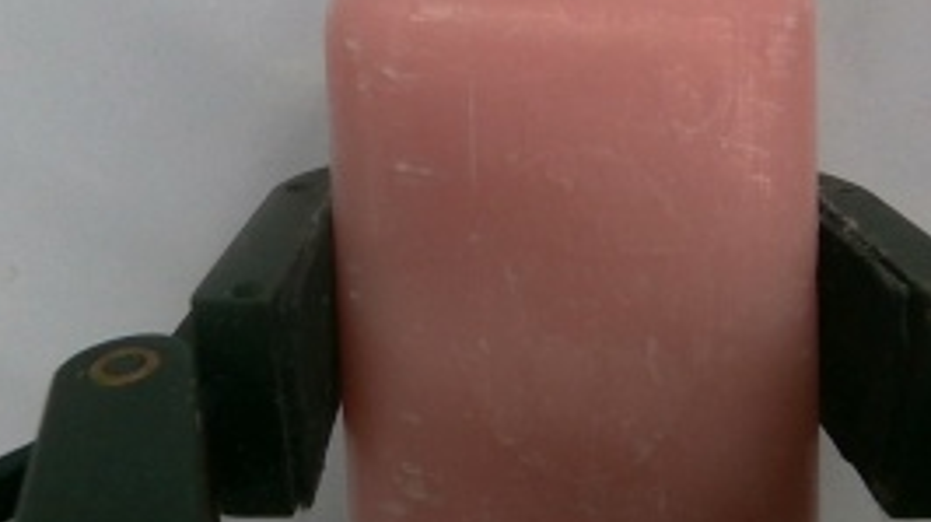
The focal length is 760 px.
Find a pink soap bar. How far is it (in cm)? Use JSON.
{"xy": [572, 85], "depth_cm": 6.8}
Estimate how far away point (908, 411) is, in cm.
6.8
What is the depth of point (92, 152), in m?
0.107
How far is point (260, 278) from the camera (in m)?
0.068
